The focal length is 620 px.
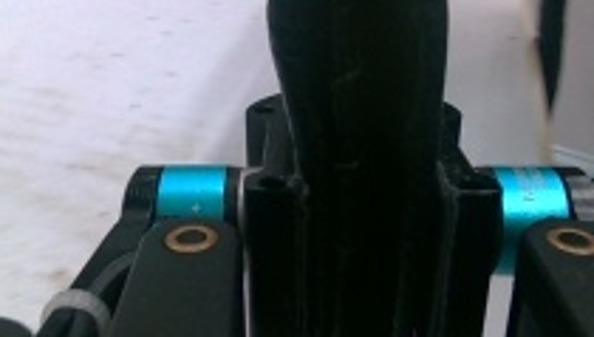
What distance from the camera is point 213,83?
1.042ft

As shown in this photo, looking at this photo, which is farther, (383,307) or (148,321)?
(383,307)

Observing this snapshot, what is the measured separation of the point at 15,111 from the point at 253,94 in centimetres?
11.3

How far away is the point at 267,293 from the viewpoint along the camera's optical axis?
87 millimetres

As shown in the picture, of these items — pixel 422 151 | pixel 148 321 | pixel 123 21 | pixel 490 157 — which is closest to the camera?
pixel 148 321

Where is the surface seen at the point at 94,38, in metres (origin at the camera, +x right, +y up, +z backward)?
(-0.111, 0.072, -0.333)

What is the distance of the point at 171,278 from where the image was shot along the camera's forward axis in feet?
0.23

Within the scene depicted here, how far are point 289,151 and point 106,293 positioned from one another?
0.03 metres

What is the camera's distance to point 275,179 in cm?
8.6

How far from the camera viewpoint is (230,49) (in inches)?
13.49

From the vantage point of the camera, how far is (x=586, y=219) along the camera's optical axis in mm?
86

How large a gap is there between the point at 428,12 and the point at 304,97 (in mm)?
20

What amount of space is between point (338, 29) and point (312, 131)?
14 mm

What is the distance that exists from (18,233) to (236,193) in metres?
0.18

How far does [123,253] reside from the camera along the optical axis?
0.266 ft

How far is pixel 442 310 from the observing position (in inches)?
3.45

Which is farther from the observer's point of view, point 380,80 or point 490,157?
point 490,157

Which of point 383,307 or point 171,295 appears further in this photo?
point 383,307

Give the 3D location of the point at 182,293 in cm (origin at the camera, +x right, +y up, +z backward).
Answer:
(-1.3, -1.4, -6.8)

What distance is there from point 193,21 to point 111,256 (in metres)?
0.30

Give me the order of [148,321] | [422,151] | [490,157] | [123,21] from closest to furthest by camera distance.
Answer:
[148,321] → [422,151] → [490,157] → [123,21]

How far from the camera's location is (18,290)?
8.56 inches

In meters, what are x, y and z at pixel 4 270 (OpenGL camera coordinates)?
(-0.106, -0.037, -0.222)
